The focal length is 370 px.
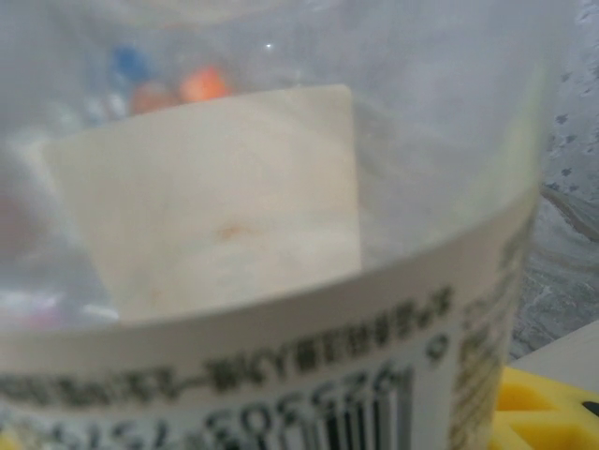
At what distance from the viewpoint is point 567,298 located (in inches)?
16.05

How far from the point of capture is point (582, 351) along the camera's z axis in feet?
0.788

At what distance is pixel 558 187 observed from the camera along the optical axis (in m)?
0.519

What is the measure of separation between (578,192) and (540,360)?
346 millimetres

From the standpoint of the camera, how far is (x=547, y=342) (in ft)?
1.225

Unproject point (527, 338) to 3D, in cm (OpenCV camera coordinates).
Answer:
(23.3, 11.7, 37.2)

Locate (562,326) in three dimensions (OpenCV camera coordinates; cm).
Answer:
(27.9, 10.8, 38.7)

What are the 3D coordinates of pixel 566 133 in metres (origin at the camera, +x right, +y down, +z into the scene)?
(0.343, -0.118, 0.467)

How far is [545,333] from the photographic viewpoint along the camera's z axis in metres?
0.379

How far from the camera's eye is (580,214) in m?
0.487

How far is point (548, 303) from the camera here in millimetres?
400

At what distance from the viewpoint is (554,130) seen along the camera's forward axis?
0.470m

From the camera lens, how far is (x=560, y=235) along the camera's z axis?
18.04 inches
